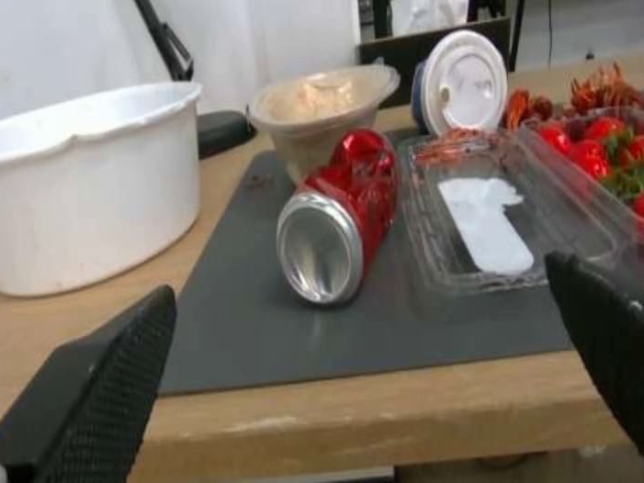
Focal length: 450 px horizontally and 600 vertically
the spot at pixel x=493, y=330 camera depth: 23.5 centimetres
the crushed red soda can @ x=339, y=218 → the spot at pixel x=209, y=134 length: 43.2 centimetres
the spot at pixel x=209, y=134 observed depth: 63.9 centimetres
